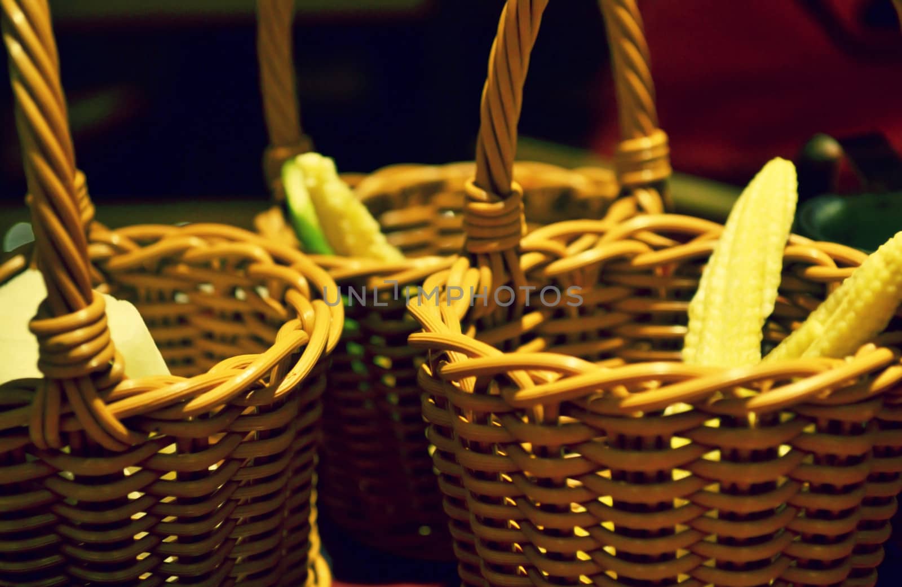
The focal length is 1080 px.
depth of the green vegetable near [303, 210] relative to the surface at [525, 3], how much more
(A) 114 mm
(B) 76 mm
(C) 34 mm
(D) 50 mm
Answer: (B)
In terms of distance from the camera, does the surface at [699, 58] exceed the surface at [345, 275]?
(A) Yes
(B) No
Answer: (A)
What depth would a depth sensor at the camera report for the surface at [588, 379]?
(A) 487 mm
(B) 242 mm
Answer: (B)
